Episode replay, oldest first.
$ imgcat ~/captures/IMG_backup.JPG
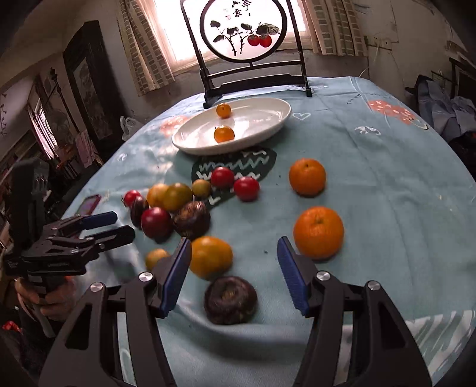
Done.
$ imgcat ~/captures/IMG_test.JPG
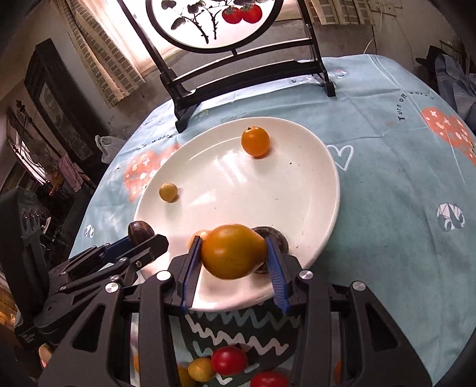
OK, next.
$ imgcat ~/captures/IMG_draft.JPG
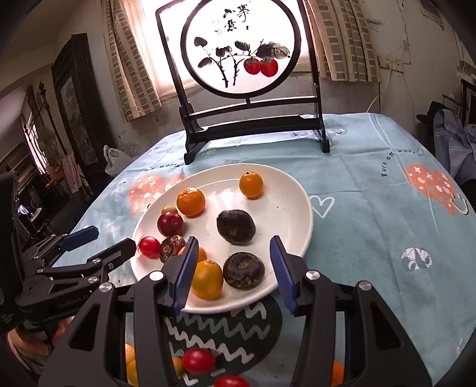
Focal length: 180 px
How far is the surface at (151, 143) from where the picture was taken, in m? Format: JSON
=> {"result_m": 1.278}
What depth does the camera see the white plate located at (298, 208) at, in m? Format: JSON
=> {"result_m": 0.227}
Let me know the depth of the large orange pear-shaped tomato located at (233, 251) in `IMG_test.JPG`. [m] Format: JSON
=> {"result_m": 0.101}
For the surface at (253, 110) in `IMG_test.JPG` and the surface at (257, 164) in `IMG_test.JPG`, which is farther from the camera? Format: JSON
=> {"result": "surface at (253, 110) in `IMG_test.JPG`"}
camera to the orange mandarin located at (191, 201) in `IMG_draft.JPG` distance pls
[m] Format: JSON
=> {"result_m": 0.271}
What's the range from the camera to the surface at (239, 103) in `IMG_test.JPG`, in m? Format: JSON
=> {"result_m": 0.366}
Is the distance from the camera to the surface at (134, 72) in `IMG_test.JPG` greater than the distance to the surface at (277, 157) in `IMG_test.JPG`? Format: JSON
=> {"result": true}
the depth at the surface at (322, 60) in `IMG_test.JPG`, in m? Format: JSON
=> {"result_m": 0.373}
